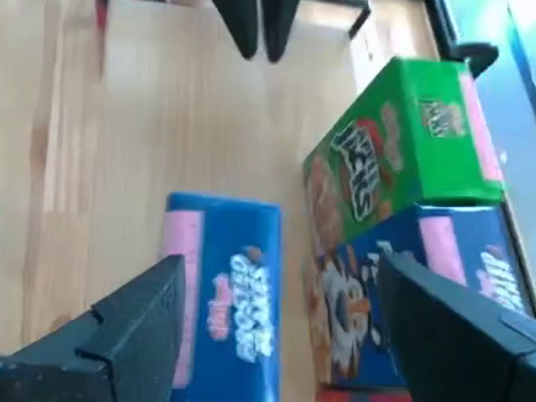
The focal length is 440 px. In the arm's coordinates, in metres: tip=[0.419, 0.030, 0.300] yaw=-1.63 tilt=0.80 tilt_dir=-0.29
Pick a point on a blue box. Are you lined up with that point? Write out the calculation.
Blue box: at (222, 300)
Where the gripper would land if lowered straight down: (254, 298)
Gap right in the image ~ -0.010 m
Gap up in the image ~ -0.001 m
Image right, in the arm's axes = (cos(yaw), sin(yaw)) = (cos(-1.63), sin(-1.63)) = (-0.059, -0.998)
Image up, in the arm's axes = (-sin(yaw), cos(yaw)) = (0.998, -0.059)
Move = gap right * image right + gap up * image up = -0.010 * (-0.059, -0.998) + (-0.001) * (0.998, -0.059) = (0.000, 0.010) m
Target = tip + move = (0.419, 0.030) + (0.000, 0.010) = (0.419, 0.040) m
Distance to move = sqrt(0.000**2 + 0.010**2) = 0.010 m
Lined up (within 0.02 m)? 0.010 < 0.02, so yes
